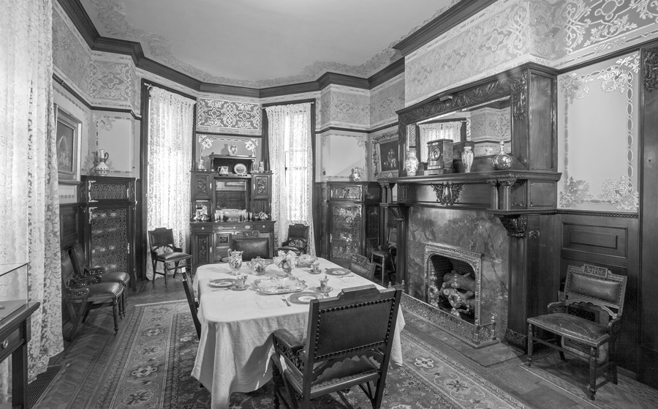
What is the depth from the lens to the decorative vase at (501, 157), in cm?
369.9
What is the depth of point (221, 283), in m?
3.193
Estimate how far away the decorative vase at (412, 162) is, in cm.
507.4
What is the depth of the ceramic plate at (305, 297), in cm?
284.4
